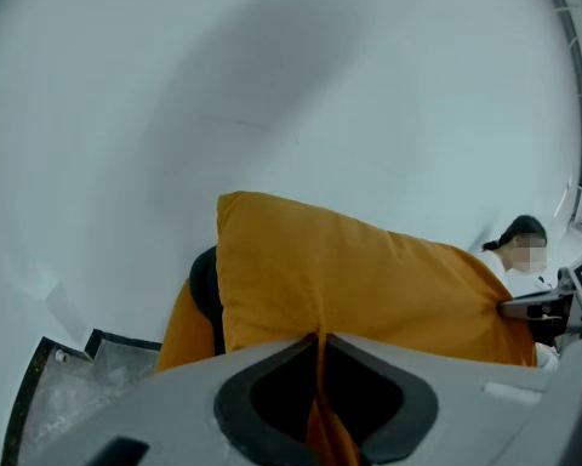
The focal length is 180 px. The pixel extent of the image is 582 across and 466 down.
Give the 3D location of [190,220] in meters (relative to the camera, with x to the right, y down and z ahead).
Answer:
(-0.233, -0.031, 0.412)

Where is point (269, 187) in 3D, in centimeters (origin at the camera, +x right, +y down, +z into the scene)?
(-4.8, -10.2, 41.0)

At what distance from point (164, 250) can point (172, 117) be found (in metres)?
0.308

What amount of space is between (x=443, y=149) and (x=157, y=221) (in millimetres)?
790

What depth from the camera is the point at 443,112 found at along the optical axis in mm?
354

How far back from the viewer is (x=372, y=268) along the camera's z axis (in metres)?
0.137

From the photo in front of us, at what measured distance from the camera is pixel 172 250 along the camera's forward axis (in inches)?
17.18

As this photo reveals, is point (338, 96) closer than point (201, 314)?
Yes

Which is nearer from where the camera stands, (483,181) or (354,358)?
(354,358)

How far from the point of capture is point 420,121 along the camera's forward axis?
14.47 inches

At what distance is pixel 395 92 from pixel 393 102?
0.083 feet

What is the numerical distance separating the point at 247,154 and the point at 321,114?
174 mm

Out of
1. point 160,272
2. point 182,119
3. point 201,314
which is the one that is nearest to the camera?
point 182,119

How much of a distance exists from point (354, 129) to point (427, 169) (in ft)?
0.880

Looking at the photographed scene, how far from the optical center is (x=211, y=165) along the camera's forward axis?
36.6 cm

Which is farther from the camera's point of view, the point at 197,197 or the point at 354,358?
the point at 197,197

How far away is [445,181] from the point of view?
1.523 ft

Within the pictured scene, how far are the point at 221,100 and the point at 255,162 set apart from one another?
0.458 ft

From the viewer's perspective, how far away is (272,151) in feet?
1.224

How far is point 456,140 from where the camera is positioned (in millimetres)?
396

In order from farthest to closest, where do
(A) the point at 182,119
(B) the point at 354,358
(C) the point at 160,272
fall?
(C) the point at 160,272 > (A) the point at 182,119 > (B) the point at 354,358

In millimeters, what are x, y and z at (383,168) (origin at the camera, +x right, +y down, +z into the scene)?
(234, -172, 423)

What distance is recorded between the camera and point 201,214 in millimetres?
411
